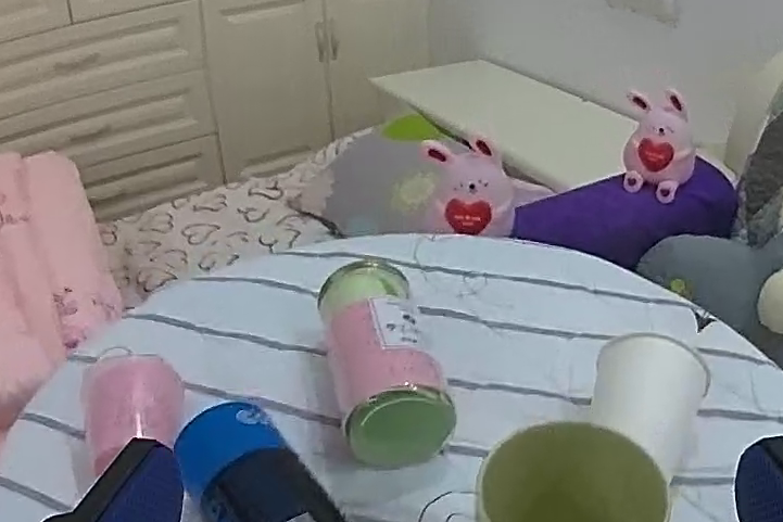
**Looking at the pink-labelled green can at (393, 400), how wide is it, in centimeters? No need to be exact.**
6 cm

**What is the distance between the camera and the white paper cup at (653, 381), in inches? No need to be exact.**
14 in

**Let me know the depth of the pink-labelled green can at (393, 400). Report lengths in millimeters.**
355 mm

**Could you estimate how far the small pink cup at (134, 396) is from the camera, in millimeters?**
346 mm

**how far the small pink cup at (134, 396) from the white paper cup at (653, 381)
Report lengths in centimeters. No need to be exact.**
29 cm

